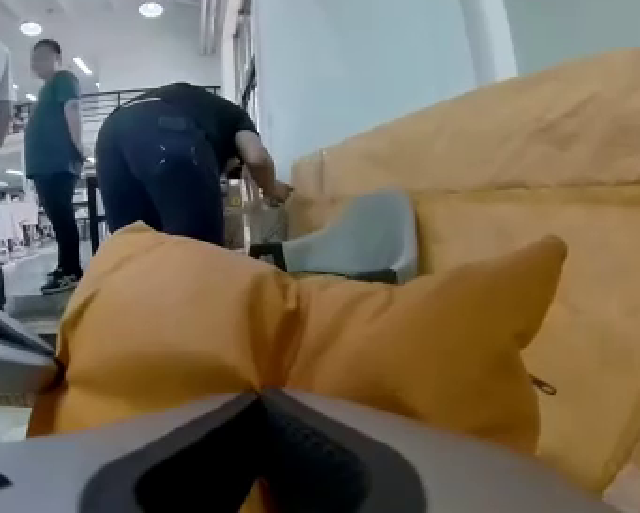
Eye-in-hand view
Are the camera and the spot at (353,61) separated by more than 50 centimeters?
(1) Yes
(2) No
1
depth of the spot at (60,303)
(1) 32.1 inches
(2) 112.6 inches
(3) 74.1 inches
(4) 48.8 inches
4
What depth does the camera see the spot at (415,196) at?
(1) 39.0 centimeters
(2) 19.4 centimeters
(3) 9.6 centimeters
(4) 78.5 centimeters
4
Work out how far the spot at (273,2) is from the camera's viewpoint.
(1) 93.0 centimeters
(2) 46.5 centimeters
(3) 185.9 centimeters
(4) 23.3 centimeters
3
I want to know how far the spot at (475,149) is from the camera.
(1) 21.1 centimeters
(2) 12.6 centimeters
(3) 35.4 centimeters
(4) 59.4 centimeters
4
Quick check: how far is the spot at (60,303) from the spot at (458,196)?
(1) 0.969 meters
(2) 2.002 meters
2
